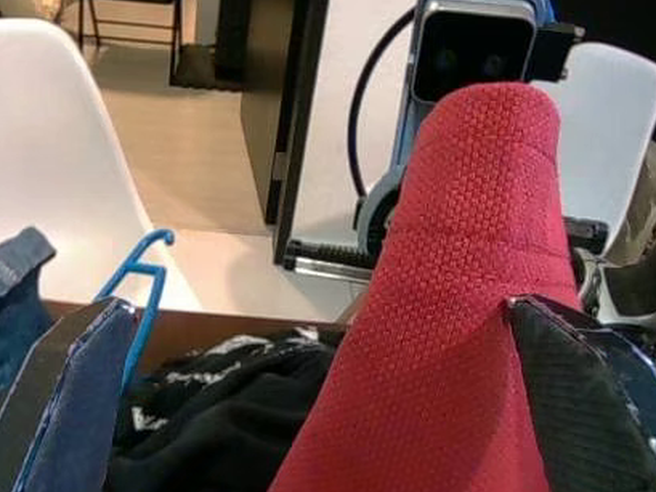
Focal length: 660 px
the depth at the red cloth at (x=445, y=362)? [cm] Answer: 11.6
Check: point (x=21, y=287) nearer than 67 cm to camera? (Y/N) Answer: Y
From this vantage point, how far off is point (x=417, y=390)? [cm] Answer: 11.5
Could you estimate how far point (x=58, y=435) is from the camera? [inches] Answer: 2.9
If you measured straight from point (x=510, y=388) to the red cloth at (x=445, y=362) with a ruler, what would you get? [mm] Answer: 12
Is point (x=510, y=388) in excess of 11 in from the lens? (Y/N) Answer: N
